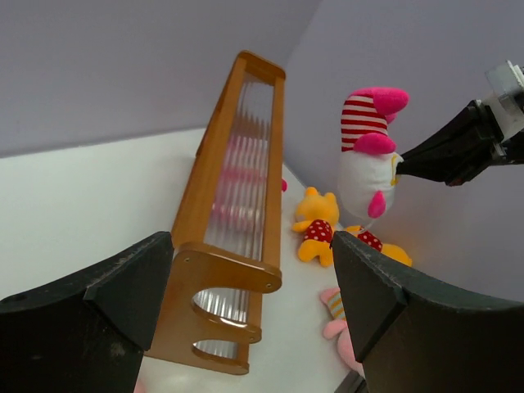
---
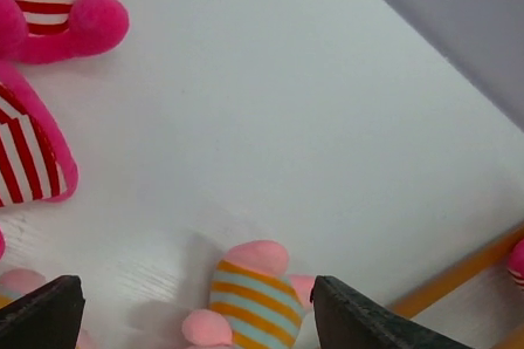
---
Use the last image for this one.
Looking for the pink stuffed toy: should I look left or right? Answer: left
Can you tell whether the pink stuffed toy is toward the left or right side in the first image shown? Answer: right
